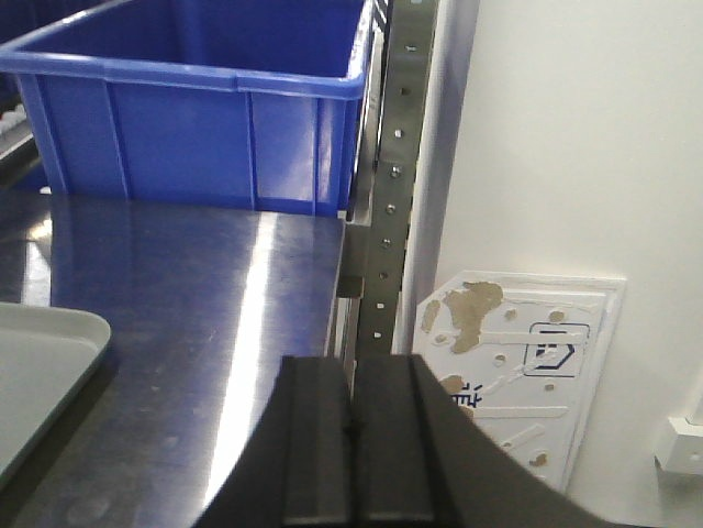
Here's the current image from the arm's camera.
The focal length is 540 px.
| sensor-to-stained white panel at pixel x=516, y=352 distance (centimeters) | 87.6 |
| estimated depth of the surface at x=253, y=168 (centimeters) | 57.6 |
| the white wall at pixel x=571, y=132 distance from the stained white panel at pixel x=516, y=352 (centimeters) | 35.1 |
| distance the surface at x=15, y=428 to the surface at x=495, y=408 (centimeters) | 76.9 |
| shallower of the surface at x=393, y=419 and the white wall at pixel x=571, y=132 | surface at x=393, y=419 |
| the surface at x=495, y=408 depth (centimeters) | 91.1 |
